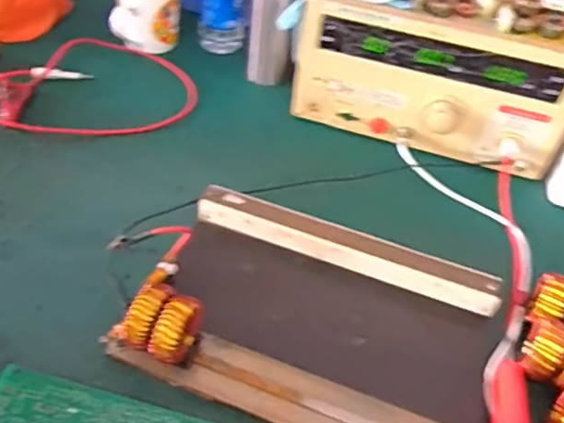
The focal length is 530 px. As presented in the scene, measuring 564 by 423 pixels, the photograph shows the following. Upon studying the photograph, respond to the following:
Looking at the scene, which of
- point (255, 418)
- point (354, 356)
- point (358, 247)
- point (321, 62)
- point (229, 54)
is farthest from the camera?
point (229, 54)

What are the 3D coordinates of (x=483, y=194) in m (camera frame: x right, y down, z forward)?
(0.229, -0.020, 0.612)

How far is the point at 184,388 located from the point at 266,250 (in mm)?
153

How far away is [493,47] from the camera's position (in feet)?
1.868

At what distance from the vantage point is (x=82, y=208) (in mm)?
520

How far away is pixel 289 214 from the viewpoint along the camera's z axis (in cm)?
53.7

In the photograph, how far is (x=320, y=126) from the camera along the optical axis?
0.703m

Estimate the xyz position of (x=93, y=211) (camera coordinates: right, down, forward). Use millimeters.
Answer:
(-184, 0, 519)

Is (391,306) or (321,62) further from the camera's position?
(321,62)

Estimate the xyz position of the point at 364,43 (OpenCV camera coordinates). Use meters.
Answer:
(0.092, -0.190, 0.598)

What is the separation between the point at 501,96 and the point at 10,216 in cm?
53.6

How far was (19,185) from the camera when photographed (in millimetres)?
541

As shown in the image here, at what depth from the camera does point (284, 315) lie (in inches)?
18.94

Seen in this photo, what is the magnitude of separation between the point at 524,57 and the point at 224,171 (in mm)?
345

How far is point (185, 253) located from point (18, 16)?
1.599ft

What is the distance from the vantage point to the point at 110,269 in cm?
49.2

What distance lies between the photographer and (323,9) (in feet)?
1.926

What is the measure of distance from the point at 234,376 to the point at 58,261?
0.199 m

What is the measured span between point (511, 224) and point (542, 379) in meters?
0.184

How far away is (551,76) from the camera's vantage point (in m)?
0.568

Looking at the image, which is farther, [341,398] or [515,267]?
[515,267]

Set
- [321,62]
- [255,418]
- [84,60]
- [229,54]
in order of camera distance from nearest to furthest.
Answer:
[255,418]
[321,62]
[84,60]
[229,54]

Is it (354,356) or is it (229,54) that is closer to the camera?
(354,356)
